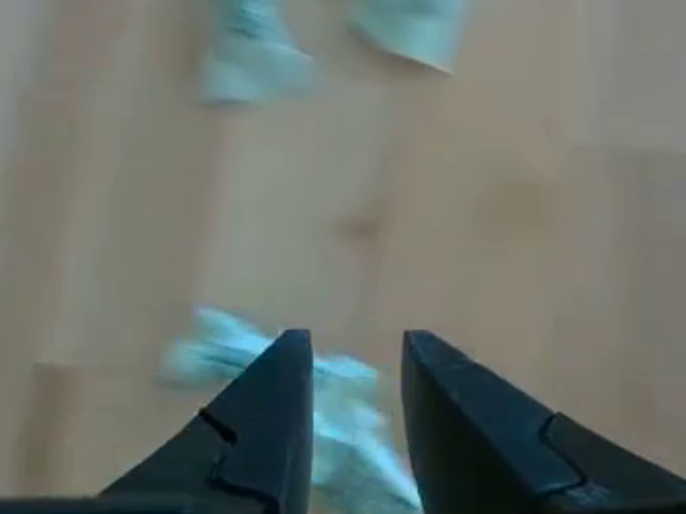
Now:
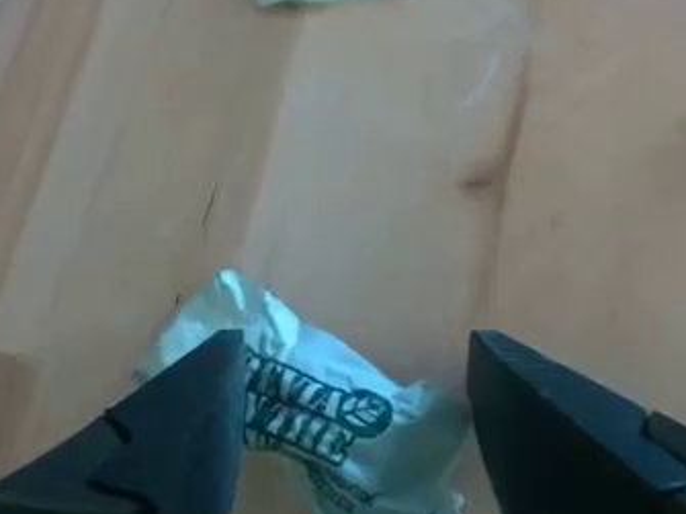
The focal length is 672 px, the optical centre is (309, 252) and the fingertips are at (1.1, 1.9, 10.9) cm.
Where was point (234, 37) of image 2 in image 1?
[182, 123]
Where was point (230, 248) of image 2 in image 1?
[195, 284]
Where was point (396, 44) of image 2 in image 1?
[301, 129]
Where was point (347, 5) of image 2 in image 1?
[264, 101]
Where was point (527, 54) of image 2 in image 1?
[392, 132]
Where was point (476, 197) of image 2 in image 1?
[359, 240]
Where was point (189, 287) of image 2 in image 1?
[174, 315]
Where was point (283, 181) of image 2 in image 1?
[227, 234]
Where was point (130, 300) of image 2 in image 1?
[132, 324]
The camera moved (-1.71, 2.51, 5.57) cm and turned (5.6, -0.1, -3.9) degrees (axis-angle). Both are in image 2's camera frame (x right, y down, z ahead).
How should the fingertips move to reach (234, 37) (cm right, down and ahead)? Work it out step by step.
In image 1: (182, 123)
Lens distortion: small
Corrected for the turn = (182, 123) rotated by (-5.6, 0.1, 3.9) degrees = (192, 182)
Disparity in y = 182 - 37 = 145 px
Pixels from centre = 182 - 252 = -70 px
Depth = (focal length · move down - pixels from centre · move ahead) / disparity = (672 · 2.51 - (-70) · 5.57) / 145 = (1686.72 - (-389.9)) / 145 = 2076.62 / 145 = 14.3 cm
Right of the camera = (x - centre x) · depth / focal length = (234 - 309) · 14.3 / 672 = -1.6 cm
Down from the camera = (y - centre y) · depth / focal length = (37 - 252) · 14.3 / 672 = -4.6 cm
From the fingertips = (right, down, depth) - fingertips = (-1.6, -4.6, 14.3) - (1.1, 1.9, 10.9) = (-2.7, -6.5, 3.4) cm
Would the fingertips close on that exact spot? no
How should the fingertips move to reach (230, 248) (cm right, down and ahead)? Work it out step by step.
In image 1: (195, 284)
Lens distortion: small
Corrected for the turn = (195, 284) rotated by (-5.6, 0.1, 3.9) degrees = (191, 342)
Disparity in y = 342 - 248 = 94 px
Pixels from centre = 342 - 252 = 90 px
Depth = (focal length · move down - pixels from centre · move ahead) / disparity = (672 · 2.51 - 90 · 5.57) / 94 = (1686.72 - 501.3) / 94 = 1185.42 / 94 = 12.6 cm
Right of the camera = (x - centre x) · depth / focal length = (230 - 309) · 12.6 / 672 = -1.5 cm
Down from the camera = (y - centre y) · depth / focal length = (248 - 252) · 12.6 / 672 = -0.1 cm
From the fingertips = (right, down, depth) - fingertips = (-1.5, -0.1, 12.6) - (1.1, 1.9, 10.9) = (-2.6, -2.0, 1.7) cm
Would the fingertips close on that exact spot? no
